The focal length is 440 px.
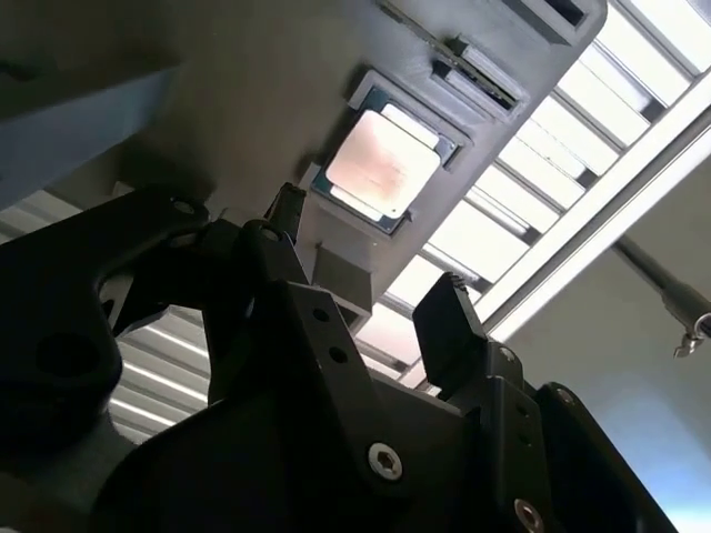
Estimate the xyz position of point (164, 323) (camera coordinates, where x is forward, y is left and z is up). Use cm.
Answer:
(27.4, 11.9, -3.6)

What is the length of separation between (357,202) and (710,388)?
177.0 cm

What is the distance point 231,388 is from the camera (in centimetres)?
8.8

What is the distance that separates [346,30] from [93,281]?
0.156 m

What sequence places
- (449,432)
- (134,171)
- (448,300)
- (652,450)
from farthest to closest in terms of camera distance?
1. (652,450)
2. (134,171)
3. (448,300)
4. (449,432)

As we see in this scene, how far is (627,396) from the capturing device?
1456 mm

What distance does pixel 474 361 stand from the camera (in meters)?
0.119

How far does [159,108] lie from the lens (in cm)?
19.7

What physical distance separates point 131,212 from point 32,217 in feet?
0.629

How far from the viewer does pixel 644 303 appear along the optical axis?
1173 mm

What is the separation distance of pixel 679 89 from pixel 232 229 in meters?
0.216

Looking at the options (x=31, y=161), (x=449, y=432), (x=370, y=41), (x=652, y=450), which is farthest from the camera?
(x=652, y=450)

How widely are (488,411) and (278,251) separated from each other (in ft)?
0.191

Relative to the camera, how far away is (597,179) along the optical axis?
22.6 centimetres

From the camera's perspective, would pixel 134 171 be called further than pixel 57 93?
Yes

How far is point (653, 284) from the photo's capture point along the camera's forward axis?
44.0cm

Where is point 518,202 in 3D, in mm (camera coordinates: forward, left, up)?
(232, -87, 33)

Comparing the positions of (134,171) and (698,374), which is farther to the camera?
(698,374)

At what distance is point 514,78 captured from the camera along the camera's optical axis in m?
0.192

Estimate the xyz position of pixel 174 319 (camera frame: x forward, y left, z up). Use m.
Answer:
(0.272, 0.112, -0.033)

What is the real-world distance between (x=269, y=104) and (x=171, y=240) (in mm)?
125

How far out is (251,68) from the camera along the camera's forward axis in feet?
0.627

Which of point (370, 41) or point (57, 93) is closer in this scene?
point (57, 93)
